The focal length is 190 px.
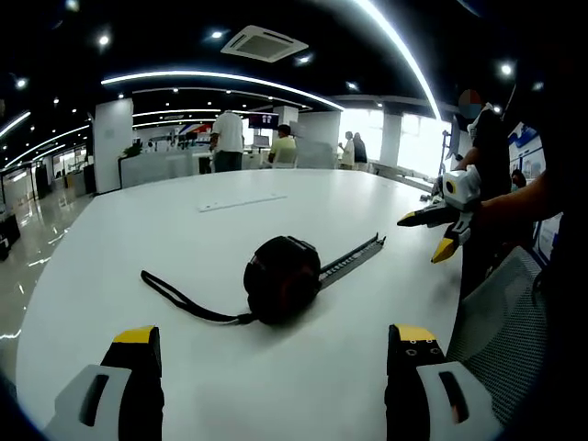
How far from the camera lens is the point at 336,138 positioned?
5689 mm

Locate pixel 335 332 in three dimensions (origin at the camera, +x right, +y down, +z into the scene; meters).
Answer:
(0.054, 0.108, 0.188)

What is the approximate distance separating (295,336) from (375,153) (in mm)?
5787

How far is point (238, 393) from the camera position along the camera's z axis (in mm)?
121

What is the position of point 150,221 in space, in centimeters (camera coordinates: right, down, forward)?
(-33.8, -2.8, 40.1)

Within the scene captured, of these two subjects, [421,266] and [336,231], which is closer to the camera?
[421,266]

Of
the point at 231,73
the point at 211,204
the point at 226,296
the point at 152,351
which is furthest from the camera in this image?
the point at 231,73

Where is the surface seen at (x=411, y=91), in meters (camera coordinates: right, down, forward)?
(2.961, -3.348, 2.955)

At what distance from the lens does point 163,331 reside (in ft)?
0.536

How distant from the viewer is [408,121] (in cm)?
378.7

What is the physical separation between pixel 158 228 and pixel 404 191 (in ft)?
3.806

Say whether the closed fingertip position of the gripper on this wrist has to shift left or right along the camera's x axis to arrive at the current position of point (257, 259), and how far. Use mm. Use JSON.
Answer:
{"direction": "left", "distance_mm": 32}

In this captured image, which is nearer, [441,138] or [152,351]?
[152,351]

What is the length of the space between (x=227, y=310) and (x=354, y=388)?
16.1 cm

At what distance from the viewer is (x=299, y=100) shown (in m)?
5.147

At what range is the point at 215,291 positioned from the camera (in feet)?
0.761

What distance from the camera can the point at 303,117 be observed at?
6.349 m

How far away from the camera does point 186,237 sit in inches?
13.73

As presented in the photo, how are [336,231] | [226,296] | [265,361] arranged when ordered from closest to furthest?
[265,361], [226,296], [336,231]

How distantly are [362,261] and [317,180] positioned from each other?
68.4 cm

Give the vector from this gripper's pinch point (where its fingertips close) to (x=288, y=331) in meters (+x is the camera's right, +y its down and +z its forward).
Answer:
(-0.001, 0.046, 0.074)

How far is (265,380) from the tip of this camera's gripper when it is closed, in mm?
77

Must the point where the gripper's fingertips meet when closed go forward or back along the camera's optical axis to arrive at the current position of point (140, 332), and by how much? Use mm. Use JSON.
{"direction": "back", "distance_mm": 40}

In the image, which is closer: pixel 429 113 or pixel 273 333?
pixel 273 333

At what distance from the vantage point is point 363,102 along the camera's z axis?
4549 millimetres

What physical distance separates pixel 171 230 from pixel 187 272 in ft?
0.534

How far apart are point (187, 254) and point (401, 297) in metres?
0.342
